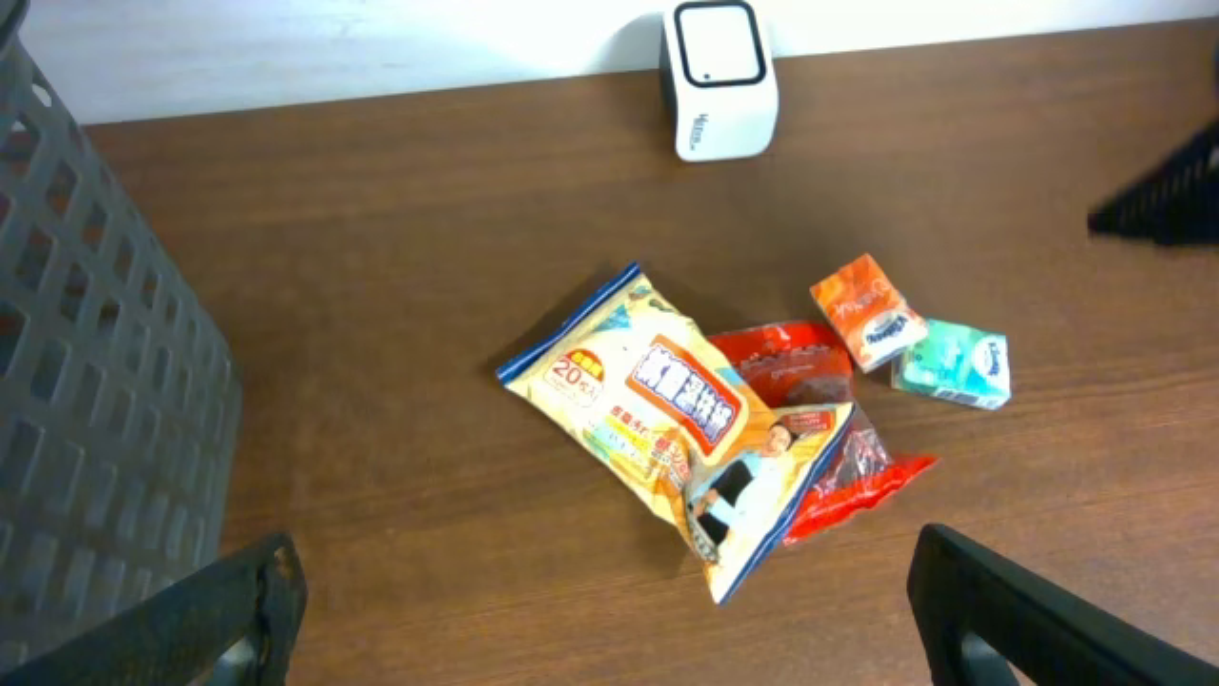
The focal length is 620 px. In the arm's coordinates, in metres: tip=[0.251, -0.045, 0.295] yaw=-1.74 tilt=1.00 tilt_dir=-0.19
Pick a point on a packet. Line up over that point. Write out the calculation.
Packet: at (623, 378)
Spot straight below the gripper: (592, 675)
Error right in the image ≈ 0.017 m
Error up in the image ≈ 0.172 m
Image right, in the arm's axes = (cos(yaw), sin(yaw)) = (cos(-1.74), sin(-1.74)) = (-0.168, -0.986)
Image up, in the arm's axes = (-sin(yaw), cos(yaw)) = (0.986, -0.168)
Move = error right · image right + error up · image up = 0.017 · (-0.168, -0.986) + 0.172 · (0.986, -0.168) = (0.167, -0.046) m
Target = tip + move = (0.251, -0.045) + (0.167, -0.046) = (0.418, -0.091) m
Length of the move = √(0.167² + (-0.046)²) = 0.173 m
Lined up already (within 0.02 m)? 0.173 ≥ 0.02, so no
